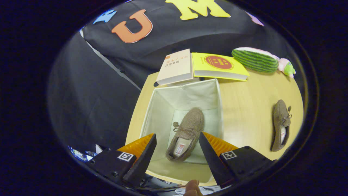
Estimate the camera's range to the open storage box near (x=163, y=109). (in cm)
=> Maybe 30.6 cm.
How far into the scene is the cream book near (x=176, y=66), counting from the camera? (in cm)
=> 39.9 cm or so.
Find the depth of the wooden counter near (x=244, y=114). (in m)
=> Looks like 0.264 m.
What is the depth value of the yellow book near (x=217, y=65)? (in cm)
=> It's about 33.8 cm away.
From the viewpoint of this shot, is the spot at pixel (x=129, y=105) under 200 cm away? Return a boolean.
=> True
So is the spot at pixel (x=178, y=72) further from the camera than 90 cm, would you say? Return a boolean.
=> False
